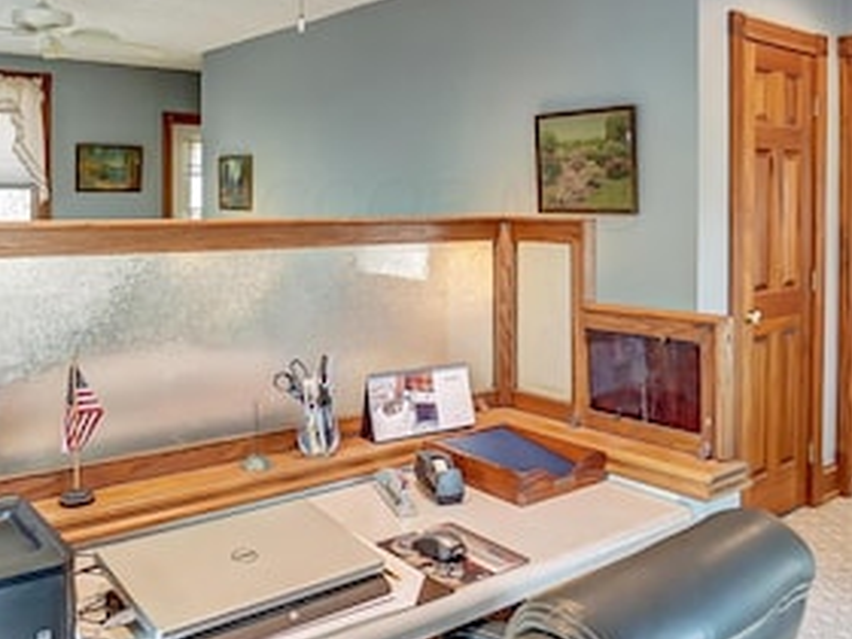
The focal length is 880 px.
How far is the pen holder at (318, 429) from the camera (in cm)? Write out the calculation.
Edge pixels: (318, 401), (318, 457)
Physical size ≈ 12.7 cm
Size in pixels = 457 − 401 = 56 px
Depth = focal length × physical size ÷ size in pixels = 880 × 12.7 ÷ 56 = 199.6 cm
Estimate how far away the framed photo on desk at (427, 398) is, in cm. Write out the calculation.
Edge pixels: (364, 410), (473, 394)
Physical size ≈ 27.2 cm
Size in pixels = √((473 − 364)² + (410 − 394)²) = 110 px
Depth = focal length × physical size ÷ size in pixels = 880 × 27.2 ÷ 110 = 217.6 cm
